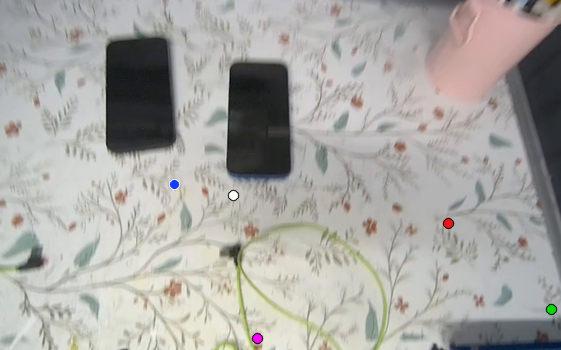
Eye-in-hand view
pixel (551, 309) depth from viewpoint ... 11.7 inches.
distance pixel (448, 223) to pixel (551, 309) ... 5.1 inches.
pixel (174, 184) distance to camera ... 12.4 inches.
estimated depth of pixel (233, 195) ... 12.4 inches.
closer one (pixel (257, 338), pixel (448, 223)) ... Pixel (257, 338).
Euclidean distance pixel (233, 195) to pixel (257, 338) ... 5.3 inches.
